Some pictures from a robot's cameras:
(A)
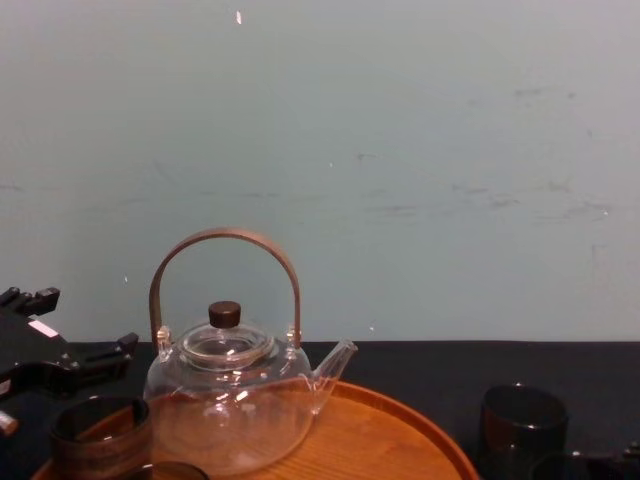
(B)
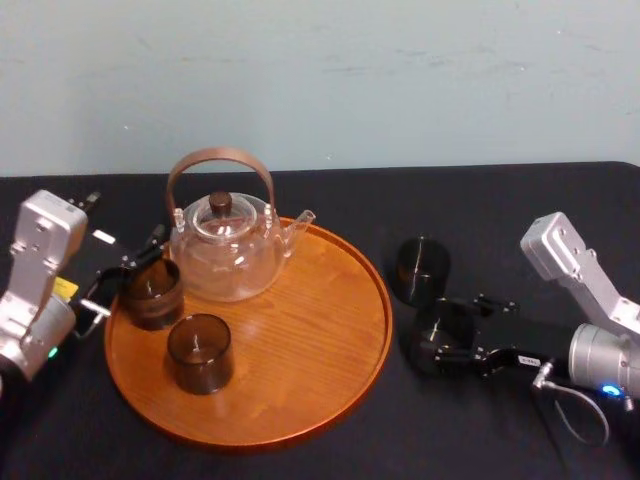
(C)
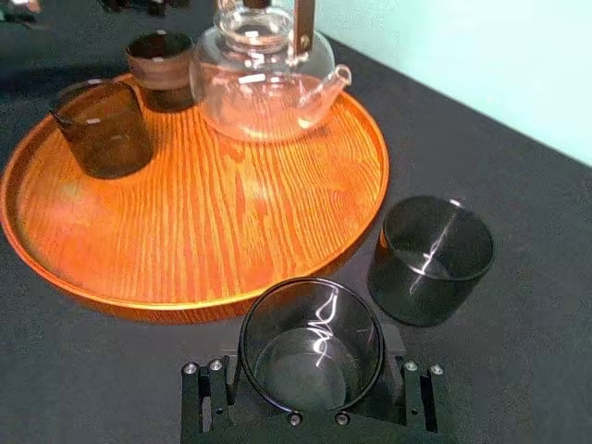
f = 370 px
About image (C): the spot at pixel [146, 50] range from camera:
38.5 centimetres
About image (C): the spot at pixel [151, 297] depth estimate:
24.4 centimetres
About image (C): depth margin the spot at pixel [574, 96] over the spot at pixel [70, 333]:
10.4 centimetres
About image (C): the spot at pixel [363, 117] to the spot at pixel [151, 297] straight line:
26.2 centimetres
